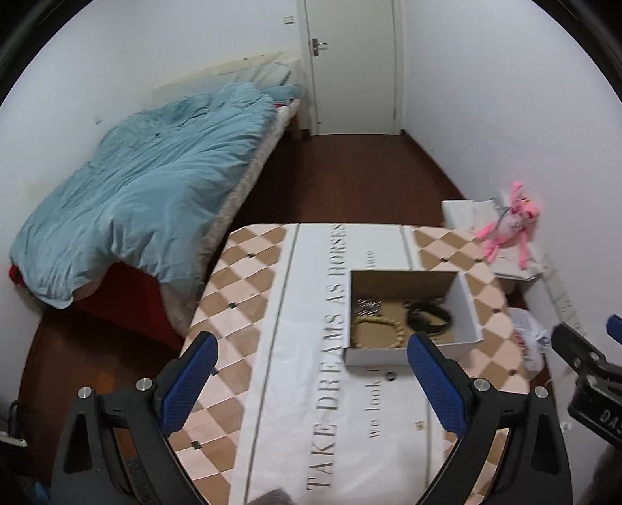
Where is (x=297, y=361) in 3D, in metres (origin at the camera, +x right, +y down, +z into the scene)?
(-0.019, 0.151, 0.314)

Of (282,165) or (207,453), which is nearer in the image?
(207,453)

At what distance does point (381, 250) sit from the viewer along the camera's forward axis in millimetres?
453

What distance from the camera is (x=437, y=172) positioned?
152.1cm

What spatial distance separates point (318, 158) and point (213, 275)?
162.3 centimetres

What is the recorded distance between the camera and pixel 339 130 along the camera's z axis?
2.207 m

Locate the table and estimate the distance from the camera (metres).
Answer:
(246, 272), 0.439 metres

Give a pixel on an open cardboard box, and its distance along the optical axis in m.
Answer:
[465,312], 0.280 m

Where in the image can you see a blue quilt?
[151,201]

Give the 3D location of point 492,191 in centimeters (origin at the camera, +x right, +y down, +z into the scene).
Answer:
(87.3, -30.9, 90.4)

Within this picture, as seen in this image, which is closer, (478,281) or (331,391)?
(331,391)

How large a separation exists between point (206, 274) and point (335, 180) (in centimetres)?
120.2

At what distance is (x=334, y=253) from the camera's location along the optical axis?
1.500 feet

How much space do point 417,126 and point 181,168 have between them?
1.970 m

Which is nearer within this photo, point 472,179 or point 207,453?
point 207,453

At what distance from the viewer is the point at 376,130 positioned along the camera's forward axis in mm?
2178

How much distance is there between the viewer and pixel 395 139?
2.114m

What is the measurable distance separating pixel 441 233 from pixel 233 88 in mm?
1710

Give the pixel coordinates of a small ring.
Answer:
(389,376)

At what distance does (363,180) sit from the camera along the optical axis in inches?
60.08

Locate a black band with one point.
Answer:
[431, 314]

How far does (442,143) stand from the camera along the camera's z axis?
1368mm

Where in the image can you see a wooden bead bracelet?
[391,321]
